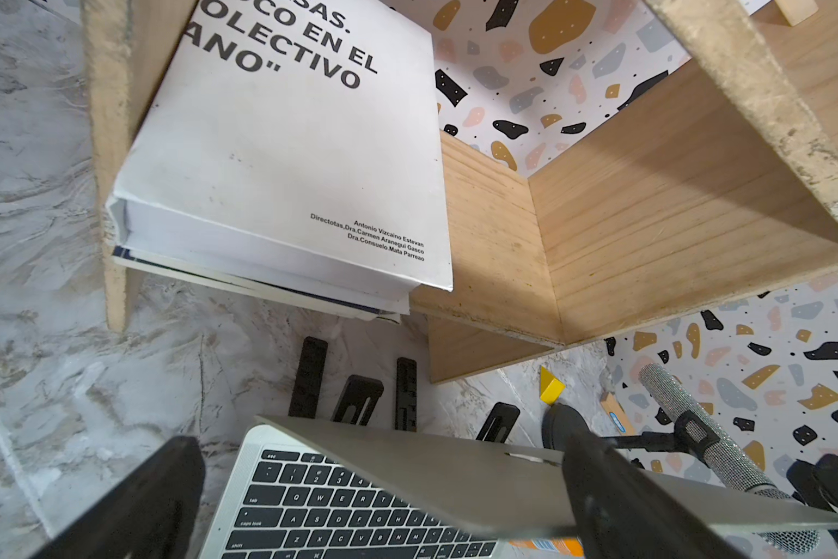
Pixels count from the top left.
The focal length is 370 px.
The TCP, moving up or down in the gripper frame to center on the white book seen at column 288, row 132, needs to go 5.4 centimetres up.
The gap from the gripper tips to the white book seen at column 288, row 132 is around 14.2 centimetres.
